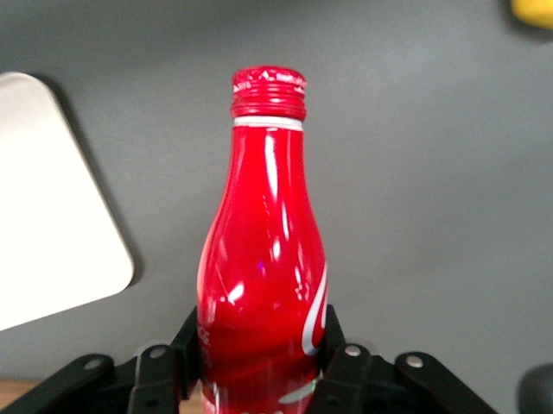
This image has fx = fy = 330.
Relative to the camera, is the bottle @ (263,267) nearer than pixel (155,48)? Reply YES or NO.
=> YES
i need the depth for pixel (301,134)
(Unit: cm) Digits only.
=> 12.6
How far do you reckon pixel (154,37) is from the bottle @ (263,267) (cm)? Digits only.
=> 34.0
Now find how far pixel (454,32) is from pixel (416,37). (Unit: cm) Digits only.
=> 4.0
Compute the norm of the vector from pixel (15,209) to pixel (155,48). (Unit: cm) Digits only.
=> 25.5
I want to know how far pixel (154,37) is from the camera. (Unit: cm) Digits only.
=> 35.3
